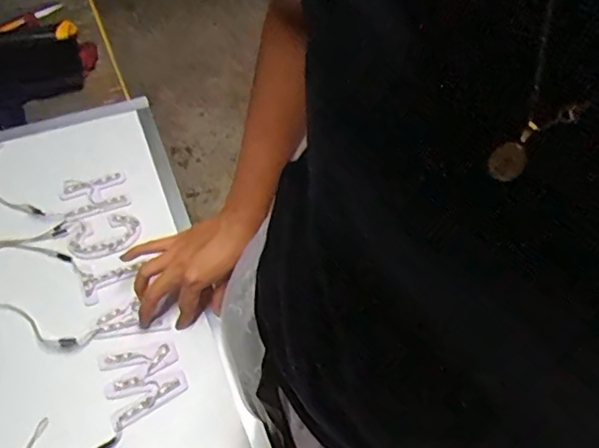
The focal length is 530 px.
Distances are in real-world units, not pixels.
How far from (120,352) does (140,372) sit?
3.2 cm

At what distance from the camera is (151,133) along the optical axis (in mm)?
730

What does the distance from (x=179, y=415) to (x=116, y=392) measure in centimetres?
7.0

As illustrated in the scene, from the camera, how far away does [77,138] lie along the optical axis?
72.7 centimetres

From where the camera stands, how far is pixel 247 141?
1.754 feet

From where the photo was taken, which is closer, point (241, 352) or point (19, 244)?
point (241, 352)

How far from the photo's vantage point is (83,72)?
2.571ft

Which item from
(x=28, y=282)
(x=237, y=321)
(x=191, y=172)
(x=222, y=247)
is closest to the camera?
(x=237, y=321)

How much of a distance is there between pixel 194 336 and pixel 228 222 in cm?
14.1

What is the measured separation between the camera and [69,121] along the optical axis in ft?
2.352

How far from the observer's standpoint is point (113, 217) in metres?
0.652

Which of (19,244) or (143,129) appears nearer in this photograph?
(19,244)

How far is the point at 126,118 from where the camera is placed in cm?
74.0

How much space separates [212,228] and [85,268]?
0.583 ft

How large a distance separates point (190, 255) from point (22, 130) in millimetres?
353

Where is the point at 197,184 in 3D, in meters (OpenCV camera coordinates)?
(-0.315, -0.121, 1.630)

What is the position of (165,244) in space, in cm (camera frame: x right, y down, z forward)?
(-14.3, 2.2, 56.2)

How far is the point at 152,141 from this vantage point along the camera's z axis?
0.722 meters

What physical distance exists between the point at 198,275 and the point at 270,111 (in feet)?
0.592

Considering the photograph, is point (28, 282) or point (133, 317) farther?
point (28, 282)

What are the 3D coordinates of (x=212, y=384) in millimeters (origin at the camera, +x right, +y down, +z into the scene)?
(-96, 176, 577)

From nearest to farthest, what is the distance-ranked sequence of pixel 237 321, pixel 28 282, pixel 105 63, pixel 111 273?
pixel 237 321 → pixel 111 273 → pixel 28 282 → pixel 105 63

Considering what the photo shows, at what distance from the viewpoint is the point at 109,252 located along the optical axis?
0.630 m
